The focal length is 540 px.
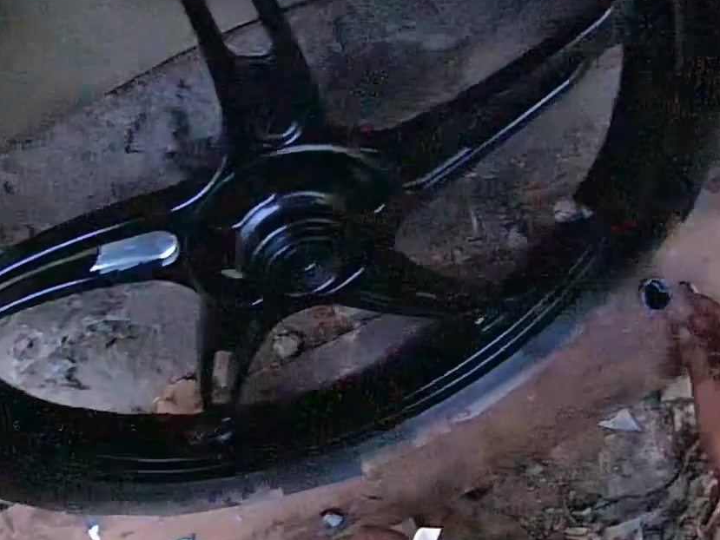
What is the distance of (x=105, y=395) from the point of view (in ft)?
1.624

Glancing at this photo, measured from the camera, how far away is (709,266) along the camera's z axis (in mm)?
456

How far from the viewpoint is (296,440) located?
39.8cm

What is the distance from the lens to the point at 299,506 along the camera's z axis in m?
0.470

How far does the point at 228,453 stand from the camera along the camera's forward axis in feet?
1.281

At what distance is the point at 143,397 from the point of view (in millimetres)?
520

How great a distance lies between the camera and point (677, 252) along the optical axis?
464mm

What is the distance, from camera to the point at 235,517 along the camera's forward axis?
46.4 cm
